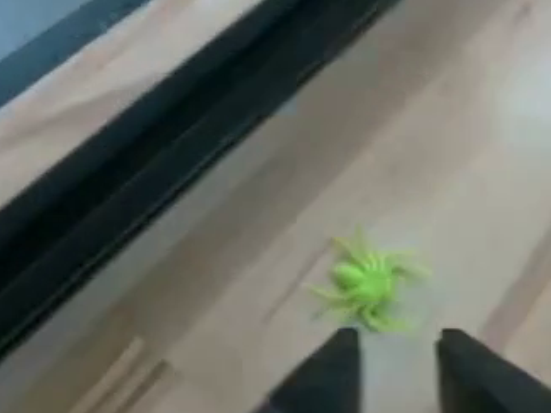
> Does the dark frame rail at (150, 175) have to shift right or left so it's in the horizontal middle of the photo?
Right.
> To place the bright green spider trinket at (368, 283) at the dark frame rail at (150, 175), would a person move it down or up in the picture?
Up.
> Where is the dark frame rail at (150, 175) relative to the bright green spider trinket at (368, 283) in the image, left or right?
Left.
